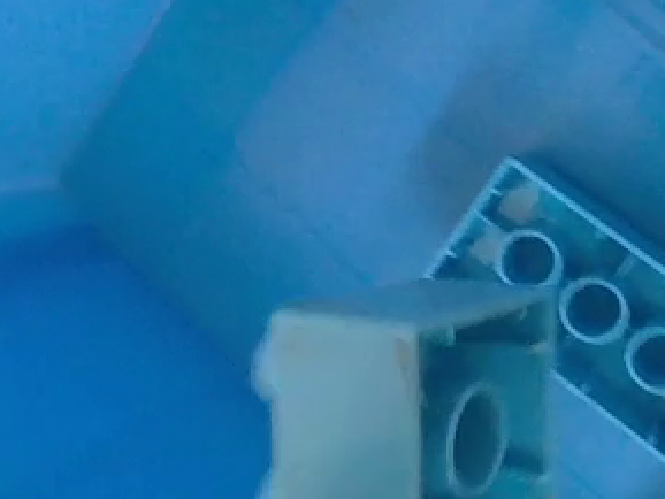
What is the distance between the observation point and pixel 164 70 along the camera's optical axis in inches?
9.13

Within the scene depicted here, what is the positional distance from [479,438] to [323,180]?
0.130 m

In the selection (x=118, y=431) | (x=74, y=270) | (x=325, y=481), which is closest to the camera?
(x=325, y=481)

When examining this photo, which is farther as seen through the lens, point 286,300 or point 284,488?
point 286,300

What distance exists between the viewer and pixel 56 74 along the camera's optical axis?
215mm

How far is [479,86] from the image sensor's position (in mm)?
203

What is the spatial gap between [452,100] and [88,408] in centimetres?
10.6

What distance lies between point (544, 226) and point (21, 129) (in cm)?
12.7

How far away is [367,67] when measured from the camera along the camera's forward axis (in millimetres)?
213

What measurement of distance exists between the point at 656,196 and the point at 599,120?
0.021 meters

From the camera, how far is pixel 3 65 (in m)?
0.198

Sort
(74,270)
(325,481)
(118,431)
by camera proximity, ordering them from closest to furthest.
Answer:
(325,481) → (118,431) → (74,270)

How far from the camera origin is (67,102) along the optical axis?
0.743 feet

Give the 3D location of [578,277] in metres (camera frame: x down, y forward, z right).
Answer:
(0.006, 0.183, 0.050)

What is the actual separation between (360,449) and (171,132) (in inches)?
6.40

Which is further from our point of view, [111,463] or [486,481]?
[111,463]

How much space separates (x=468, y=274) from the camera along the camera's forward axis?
7.67 inches

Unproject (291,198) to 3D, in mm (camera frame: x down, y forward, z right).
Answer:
(-13, 226, -10)

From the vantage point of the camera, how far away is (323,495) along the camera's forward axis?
8.9cm

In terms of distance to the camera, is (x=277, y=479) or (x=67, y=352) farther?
(x=67, y=352)

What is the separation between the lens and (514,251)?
187 mm

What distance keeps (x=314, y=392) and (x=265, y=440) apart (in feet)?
0.474

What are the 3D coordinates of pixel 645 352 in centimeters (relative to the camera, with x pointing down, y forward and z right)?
(2.1, 18.0, 6.3)
